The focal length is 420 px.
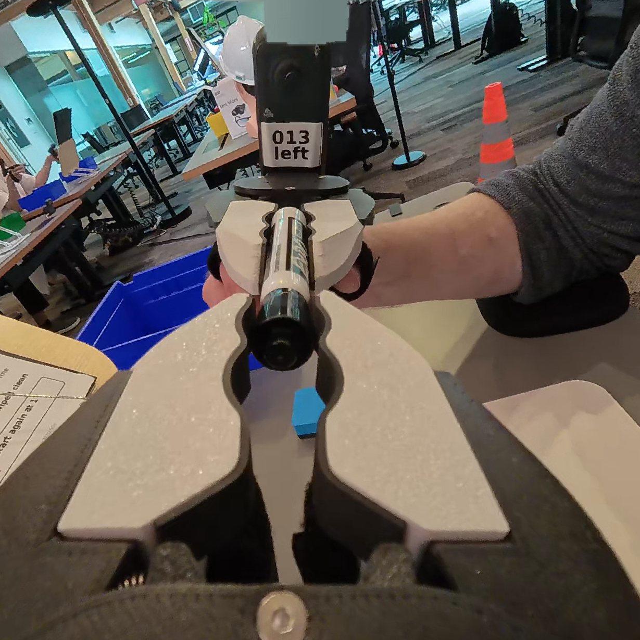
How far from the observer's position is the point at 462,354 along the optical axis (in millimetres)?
441

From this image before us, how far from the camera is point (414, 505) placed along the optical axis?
67 millimetres

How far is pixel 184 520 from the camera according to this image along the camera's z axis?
0.06 metres

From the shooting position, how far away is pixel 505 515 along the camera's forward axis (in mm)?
67

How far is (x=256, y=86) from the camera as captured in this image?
248 millimetres

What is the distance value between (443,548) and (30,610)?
0.06 meters

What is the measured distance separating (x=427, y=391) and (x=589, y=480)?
29.2cm

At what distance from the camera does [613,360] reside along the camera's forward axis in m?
0.38

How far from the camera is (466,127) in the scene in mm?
3250

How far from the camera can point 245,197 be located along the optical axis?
0.25 metres

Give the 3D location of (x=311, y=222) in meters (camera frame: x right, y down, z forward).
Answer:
(-0.006, -0.049, 0.213)

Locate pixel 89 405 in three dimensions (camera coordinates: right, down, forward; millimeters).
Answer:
(-47, 17, 80)

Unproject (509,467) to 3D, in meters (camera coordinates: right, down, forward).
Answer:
(0.032, 0.025, 0.075)

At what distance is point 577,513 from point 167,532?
0.206ft

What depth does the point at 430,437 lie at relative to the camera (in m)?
0.08
